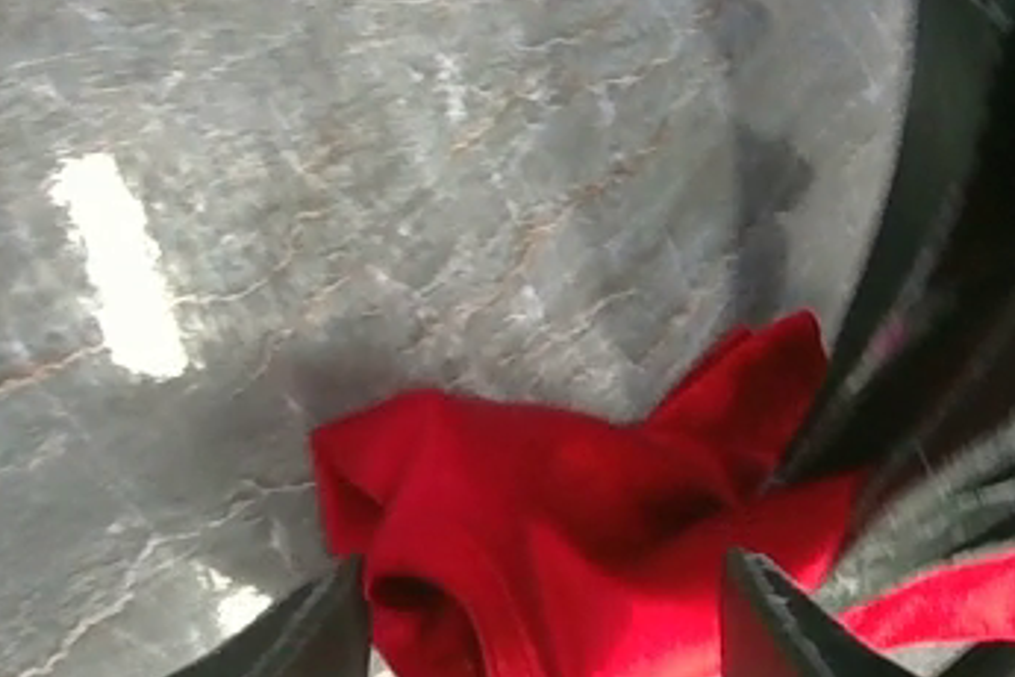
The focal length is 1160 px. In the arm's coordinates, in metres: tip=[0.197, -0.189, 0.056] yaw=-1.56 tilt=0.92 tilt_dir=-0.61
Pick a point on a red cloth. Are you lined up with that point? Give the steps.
Red cloth: pixel (542, 546)
Spot straight below the gripper: (469, 556)
Error right in the image ≈ 0.014 m
Error up in the image ≈ -0.001 m
Image right, in the arm's axes = (cos(yaw), sin(yaw)) = (cos(-1.56), sin(-1.56)) = (0.011, -1.000)
Image up, in the arm's axes = (-sin(yaw), cos(yaw)) = (1.000, 0.011)
Move = error right · image right + error up · image up = 0.014 · (0.011, -1.000) + (-0.001) · (1.000, 0.011) = (-0.001, -0.014) m
Target = tip + move = (0.197, -0.189) + (-0.001, -0.014) = (0.196, -0.203) m
Distance to move = √((-0.001)² + (-0.014)²) = 0.014 m
Lined up (within 0.02 m)? 0.014 < 0.02, so yes
